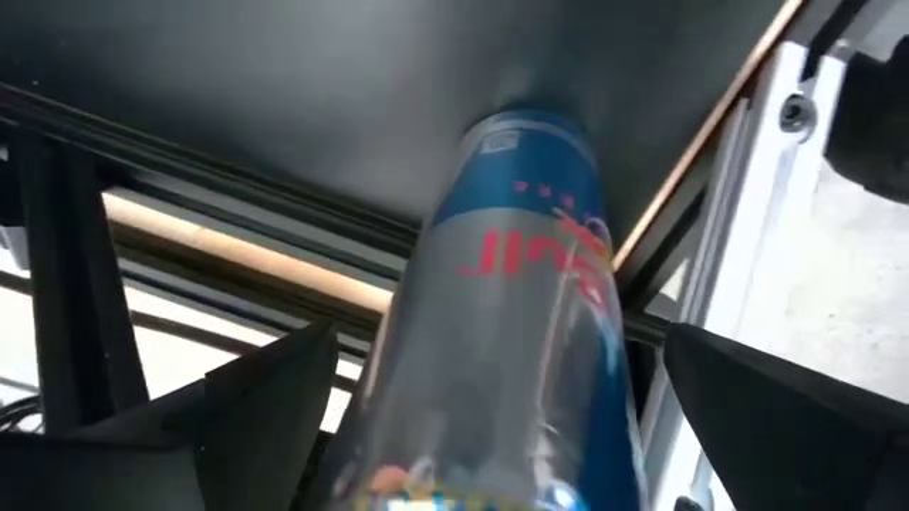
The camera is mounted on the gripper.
To point right at the blue-and-silver soda can seen at [519, 297], the image-frame shift for the gripper is up.
Seen from the wrist camera, the blue-and-silver soda can seen at [519, 297] is offset from the fingertips by 1mm to the right.
